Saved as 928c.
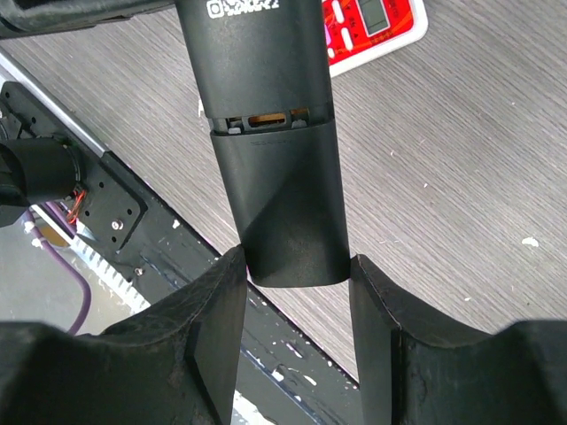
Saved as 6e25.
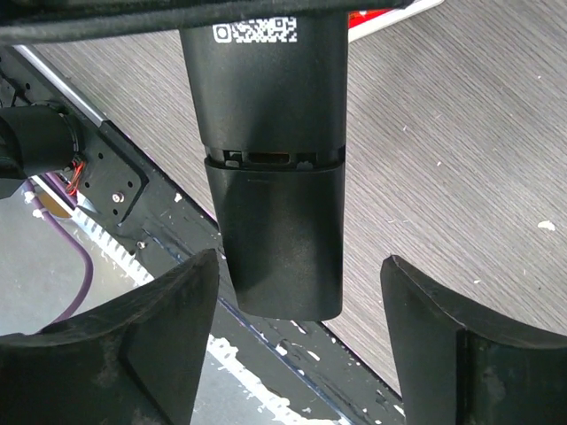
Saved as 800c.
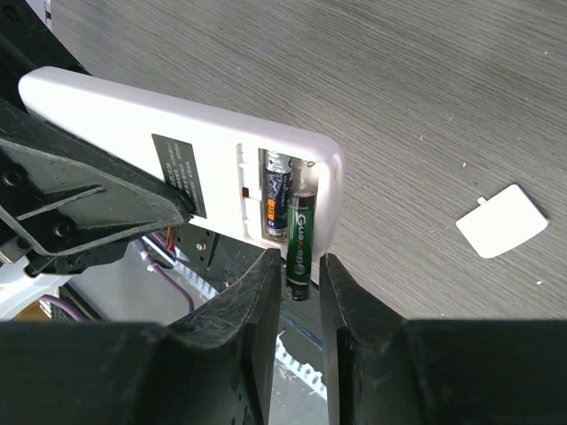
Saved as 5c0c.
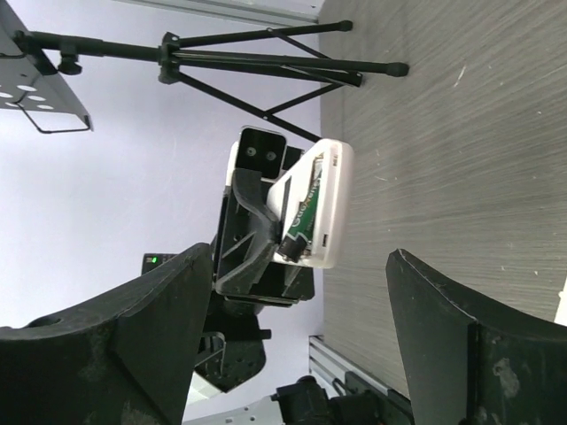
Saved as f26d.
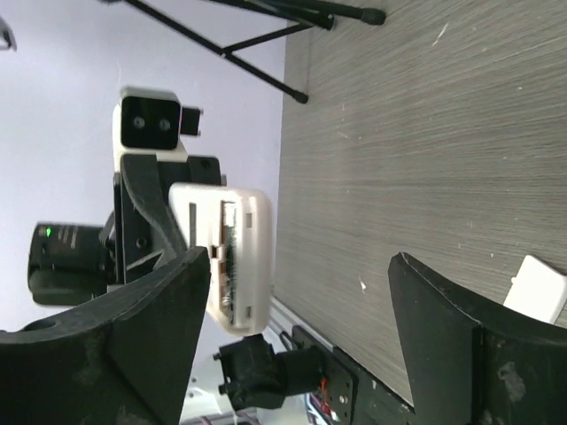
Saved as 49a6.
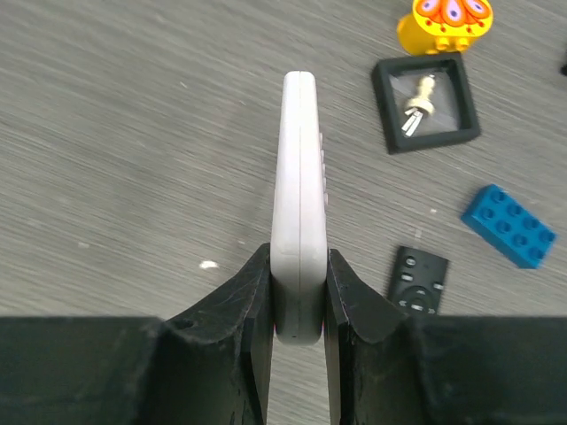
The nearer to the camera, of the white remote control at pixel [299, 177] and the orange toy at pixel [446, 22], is the white remote control.
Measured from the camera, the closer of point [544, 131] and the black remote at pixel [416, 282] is the black remote at pixel [416, 282].
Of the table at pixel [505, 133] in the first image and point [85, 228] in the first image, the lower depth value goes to the table at pixel [505, 133] in the first image.
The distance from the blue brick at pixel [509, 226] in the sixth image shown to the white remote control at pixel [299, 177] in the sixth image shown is 0.211 metres.
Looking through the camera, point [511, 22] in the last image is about 0.317 metres away.
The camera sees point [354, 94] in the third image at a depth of 0.282 metres.
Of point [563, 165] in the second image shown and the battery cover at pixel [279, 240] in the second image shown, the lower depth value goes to the battery cover at pixel [279, 240] in the second image shown.
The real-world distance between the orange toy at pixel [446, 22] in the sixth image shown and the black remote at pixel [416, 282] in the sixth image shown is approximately 0.191 metres.
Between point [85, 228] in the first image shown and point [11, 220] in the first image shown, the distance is 0.085 metres.
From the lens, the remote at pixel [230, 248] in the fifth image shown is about 0.142 metres away.
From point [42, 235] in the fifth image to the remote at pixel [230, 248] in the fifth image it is 0.234 metres.
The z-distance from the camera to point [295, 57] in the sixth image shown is 0.294 metres.
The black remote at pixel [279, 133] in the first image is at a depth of 0.115 metres.
